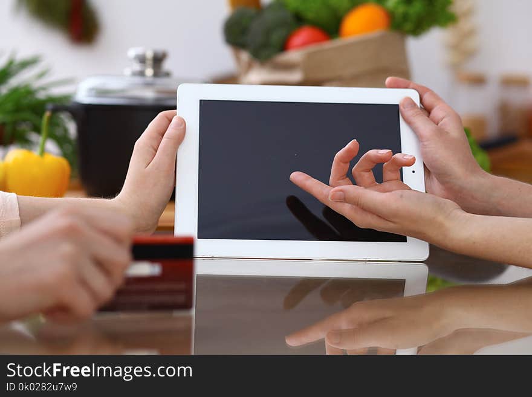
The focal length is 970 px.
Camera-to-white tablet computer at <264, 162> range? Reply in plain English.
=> The distance from the camera to the white tablet computer at <264, 162> is 100.5 cm.
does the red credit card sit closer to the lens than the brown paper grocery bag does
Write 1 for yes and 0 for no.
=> 1
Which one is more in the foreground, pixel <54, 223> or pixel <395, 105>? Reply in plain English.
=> Weighing pixel <54, 223> against pixel <395, 105> for camera distance, the nearer is pixel <54, 223>.
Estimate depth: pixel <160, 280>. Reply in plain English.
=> The camera is separated from pixel <160, 280> by 74.2 cm.
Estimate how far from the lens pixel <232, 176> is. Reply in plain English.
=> The range from the camera to pixel <232, 176> is 99.5 cm.
